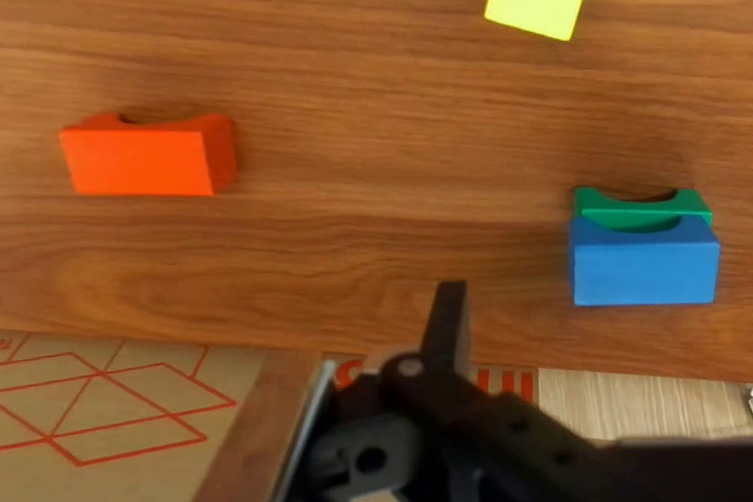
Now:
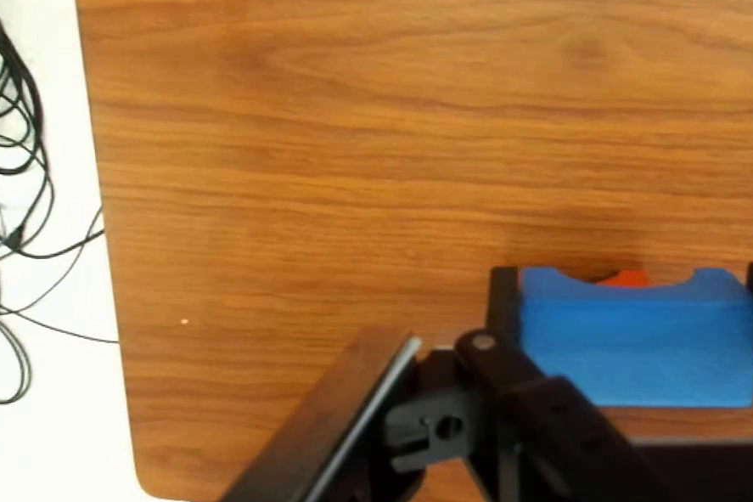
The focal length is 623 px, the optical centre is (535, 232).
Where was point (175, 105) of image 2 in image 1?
out of view
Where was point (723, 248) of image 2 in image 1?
[300, 97]
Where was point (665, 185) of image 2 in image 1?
[237, 35]
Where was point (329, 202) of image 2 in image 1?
out of view
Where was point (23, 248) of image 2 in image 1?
out of view
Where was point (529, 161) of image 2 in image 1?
[102, 4]
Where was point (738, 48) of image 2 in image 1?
out of view
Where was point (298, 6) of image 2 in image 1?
out of view
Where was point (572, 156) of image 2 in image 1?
[143, 1]
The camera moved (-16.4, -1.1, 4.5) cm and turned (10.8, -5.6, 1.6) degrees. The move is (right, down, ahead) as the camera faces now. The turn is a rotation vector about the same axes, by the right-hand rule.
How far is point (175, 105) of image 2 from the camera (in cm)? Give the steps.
Match in image 1: out of view, so can't triangulate
Depth ≈ 26.6 cm
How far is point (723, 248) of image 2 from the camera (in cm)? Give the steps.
Match in image 1: (300, 97)
Lens distortion: small
Without the rotation = (300, 97) rotated by (-10.8, 5.6, -1.6) degrees = (370, 224)
Parallax in x = 370 - 723 = -353 px
Pixels from centre = 370 - 535 = -165 px
Depth = (focal length * move right - pixels from centre * move ahead) / parallax = (623 * (-16.4) - (-165) * 4.5) / (-353) = (-10217.2 - (-742.5)) / (-353) = -9474.7 / (-353) = 26.8 cm
